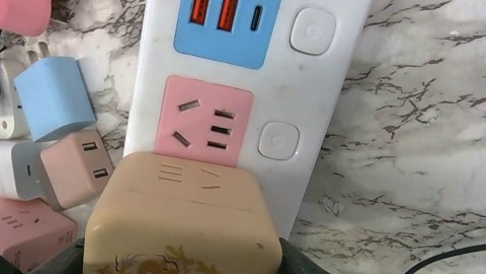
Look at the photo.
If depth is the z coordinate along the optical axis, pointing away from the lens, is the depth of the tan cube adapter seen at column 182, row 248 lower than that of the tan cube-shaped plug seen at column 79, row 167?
Yes.

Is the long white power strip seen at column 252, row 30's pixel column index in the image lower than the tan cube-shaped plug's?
No.

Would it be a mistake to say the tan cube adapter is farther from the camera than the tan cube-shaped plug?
Yes.

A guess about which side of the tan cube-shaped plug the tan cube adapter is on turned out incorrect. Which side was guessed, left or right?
Left.

